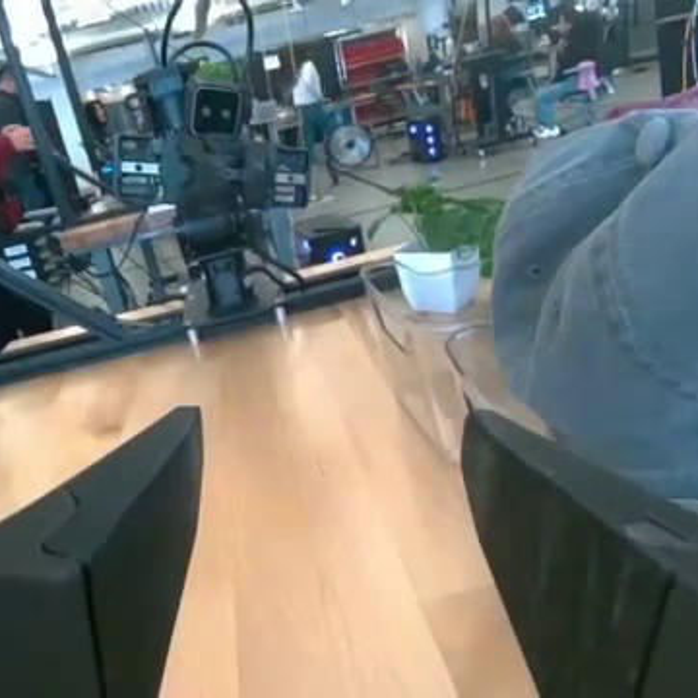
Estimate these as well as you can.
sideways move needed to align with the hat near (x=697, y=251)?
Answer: Right by 11.6 cm.
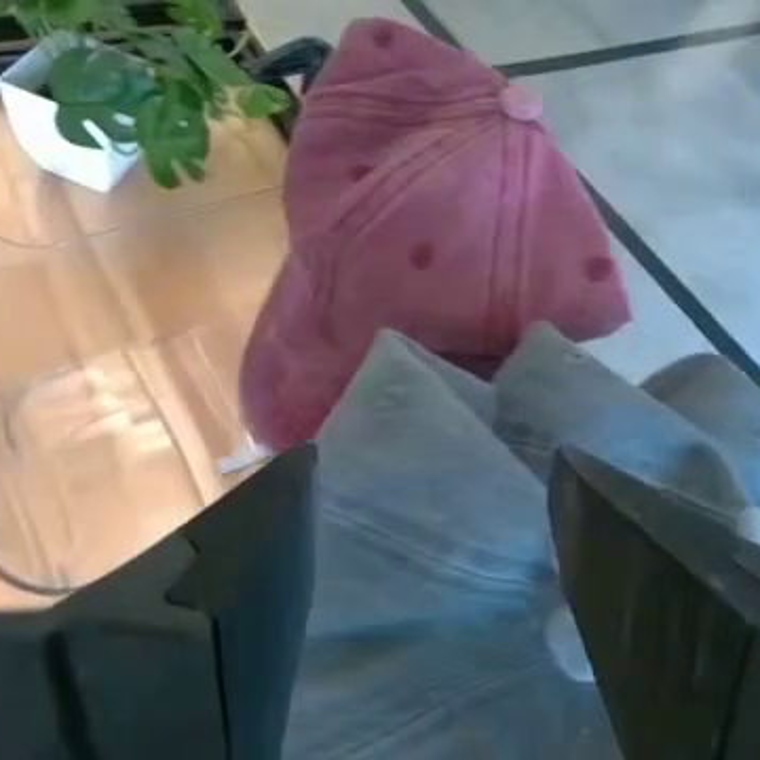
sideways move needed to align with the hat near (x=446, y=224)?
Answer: Right by 1.7 cm.
